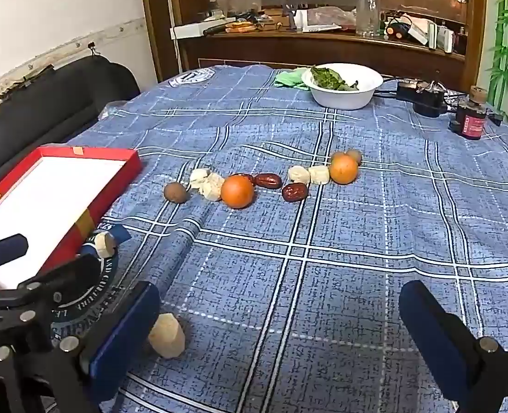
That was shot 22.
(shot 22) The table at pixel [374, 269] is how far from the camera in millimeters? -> 203
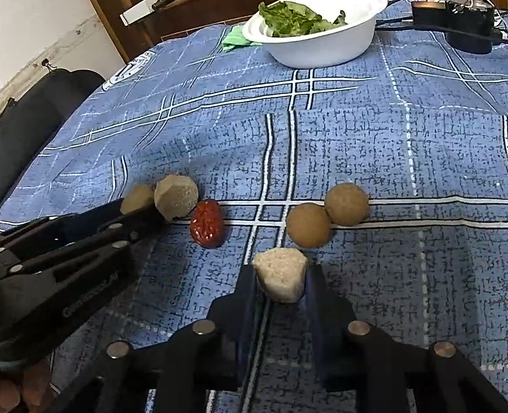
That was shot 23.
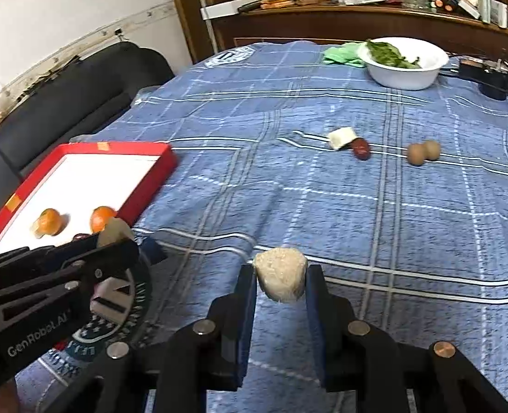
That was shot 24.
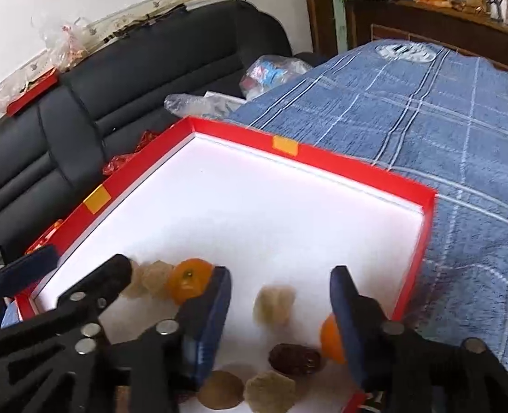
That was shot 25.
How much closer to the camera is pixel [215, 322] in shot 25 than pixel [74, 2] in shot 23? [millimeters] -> 833
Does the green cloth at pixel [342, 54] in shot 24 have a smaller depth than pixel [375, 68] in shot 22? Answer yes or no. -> yes
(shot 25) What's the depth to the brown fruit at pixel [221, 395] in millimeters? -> 114
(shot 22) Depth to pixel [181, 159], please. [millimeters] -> 361
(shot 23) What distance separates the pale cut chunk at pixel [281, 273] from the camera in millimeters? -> 109
